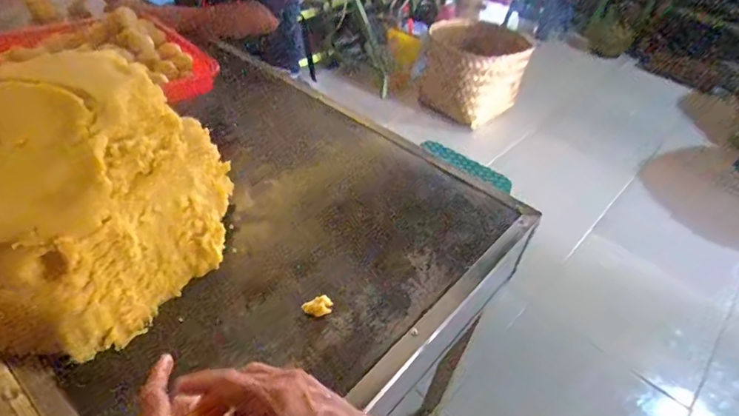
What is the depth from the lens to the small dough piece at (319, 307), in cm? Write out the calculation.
Edges: (305, 313), (331, 299)
Real size across the line of sight: about 3.4 cm
Apparent size = sqrt((331 - 305)^2 + (313 - 299)^2) = 30 px
Focal length: about 460 px
Depth = focal length * real size / apparent size = 460 * 3.4 / 30 = 52.1 cm
